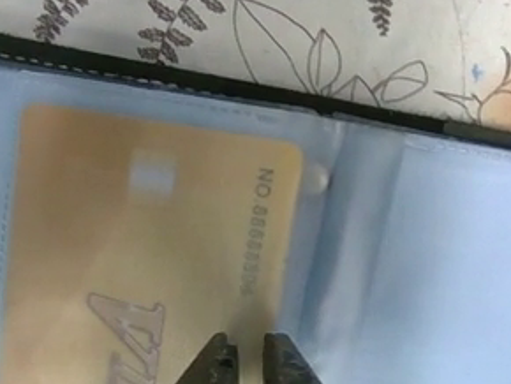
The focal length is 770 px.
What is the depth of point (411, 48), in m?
0.146
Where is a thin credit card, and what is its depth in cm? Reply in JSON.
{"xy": [150, 224], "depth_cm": 14.6}
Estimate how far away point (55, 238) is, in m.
0.148
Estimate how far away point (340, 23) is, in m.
0.145
